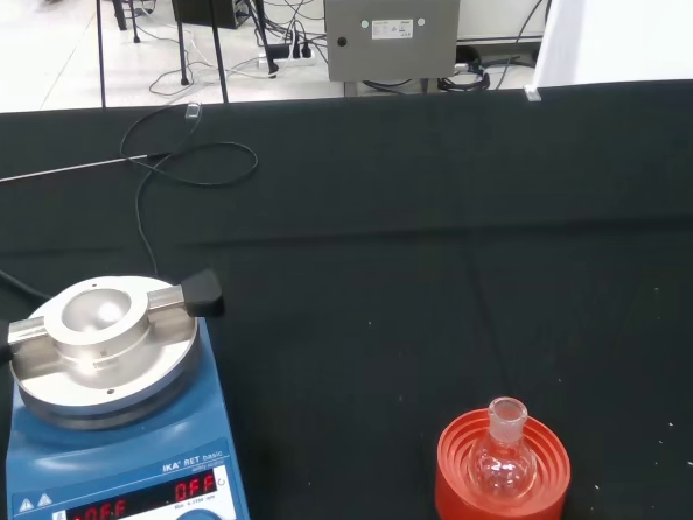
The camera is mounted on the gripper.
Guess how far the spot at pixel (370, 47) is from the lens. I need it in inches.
97.0
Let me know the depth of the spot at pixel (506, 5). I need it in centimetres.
278.9
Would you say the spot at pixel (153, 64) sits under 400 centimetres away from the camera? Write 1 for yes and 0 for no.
1
